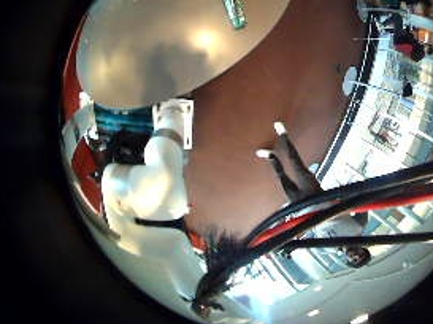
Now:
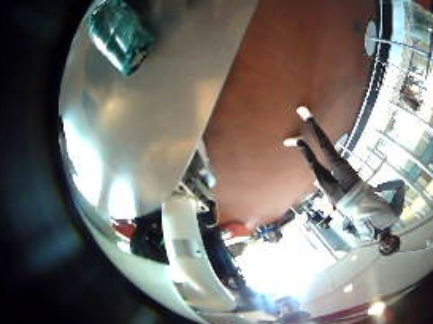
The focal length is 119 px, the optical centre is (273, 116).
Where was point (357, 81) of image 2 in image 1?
[331, 116]
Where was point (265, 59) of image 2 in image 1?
[258, 75]
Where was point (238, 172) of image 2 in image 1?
[208, 171]
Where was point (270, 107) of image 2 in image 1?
[252, 115]
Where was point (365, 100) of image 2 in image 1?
[337, 135]
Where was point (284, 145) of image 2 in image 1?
[257, 155]
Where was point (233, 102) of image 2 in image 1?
[224, 100]
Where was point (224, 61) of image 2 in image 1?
[255, 42]
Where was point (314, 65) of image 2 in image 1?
[295, 91]
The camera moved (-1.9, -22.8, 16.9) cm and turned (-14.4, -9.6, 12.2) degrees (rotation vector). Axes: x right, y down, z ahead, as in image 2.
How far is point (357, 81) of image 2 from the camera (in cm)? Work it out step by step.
Match in image 1: (331, 116)
Lens distortion: too large to triangulate
Depth ≈ 169.1 cm
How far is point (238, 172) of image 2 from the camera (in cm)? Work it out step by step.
Match in image 1: (208, 171)
Lens distortion: too large to triangulate
Depth ≈ 134.2 cm
